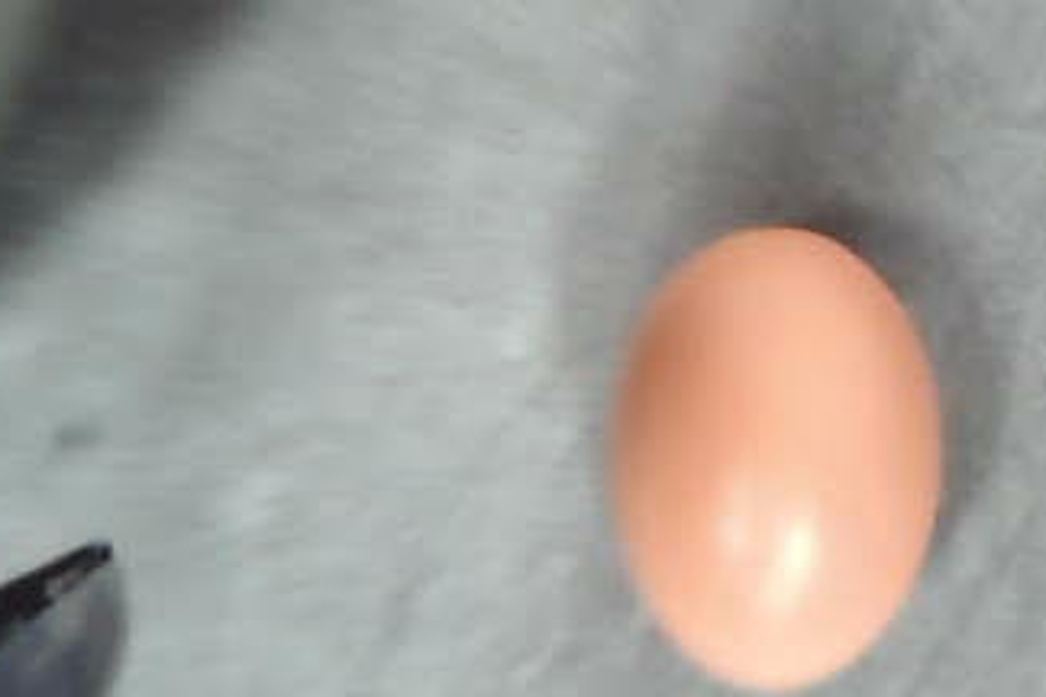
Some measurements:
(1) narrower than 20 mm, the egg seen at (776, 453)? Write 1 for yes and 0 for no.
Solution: 0
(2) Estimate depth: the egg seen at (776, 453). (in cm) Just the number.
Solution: 17.6
